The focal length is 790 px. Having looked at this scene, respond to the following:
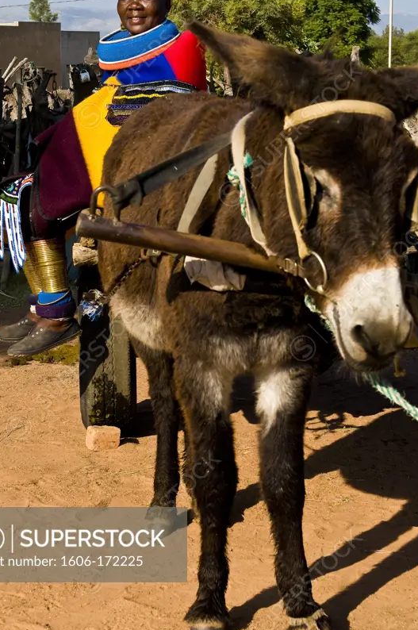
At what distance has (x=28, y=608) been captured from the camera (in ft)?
11.2

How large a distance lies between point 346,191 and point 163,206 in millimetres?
1080

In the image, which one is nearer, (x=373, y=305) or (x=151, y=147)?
(x=373, y=305)

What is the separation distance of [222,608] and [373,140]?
193 centimetres

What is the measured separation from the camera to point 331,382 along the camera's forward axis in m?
6.44

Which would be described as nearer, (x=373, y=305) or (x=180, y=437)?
(x=373, y=305)

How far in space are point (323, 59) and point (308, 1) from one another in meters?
42.9

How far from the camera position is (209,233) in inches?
116

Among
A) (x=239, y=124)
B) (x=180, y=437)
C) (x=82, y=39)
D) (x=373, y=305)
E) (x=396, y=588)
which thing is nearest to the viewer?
(x=373, y=305)

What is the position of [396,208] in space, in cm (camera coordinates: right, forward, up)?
(57, 241, 33)

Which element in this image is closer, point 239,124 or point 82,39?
point 239,124

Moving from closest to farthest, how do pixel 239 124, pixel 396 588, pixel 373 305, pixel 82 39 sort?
pixel 373 305
pixel 239 124
pixel 396 588
pixel 82 39

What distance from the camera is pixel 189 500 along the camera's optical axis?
442 cm

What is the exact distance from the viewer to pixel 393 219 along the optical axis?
237 centimetres

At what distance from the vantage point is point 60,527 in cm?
410

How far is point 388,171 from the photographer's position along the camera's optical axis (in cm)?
236

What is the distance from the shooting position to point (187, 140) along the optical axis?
11.0 ft

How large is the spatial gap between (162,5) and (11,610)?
329 cm

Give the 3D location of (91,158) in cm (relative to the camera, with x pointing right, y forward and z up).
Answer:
(-68, 458, 91)

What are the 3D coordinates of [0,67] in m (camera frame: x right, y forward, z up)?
(-9.51, 36.05, 11.26)

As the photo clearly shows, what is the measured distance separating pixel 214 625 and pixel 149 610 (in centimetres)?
38

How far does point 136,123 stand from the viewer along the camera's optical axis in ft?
13.6

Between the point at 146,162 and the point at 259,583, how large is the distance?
1.97 metres
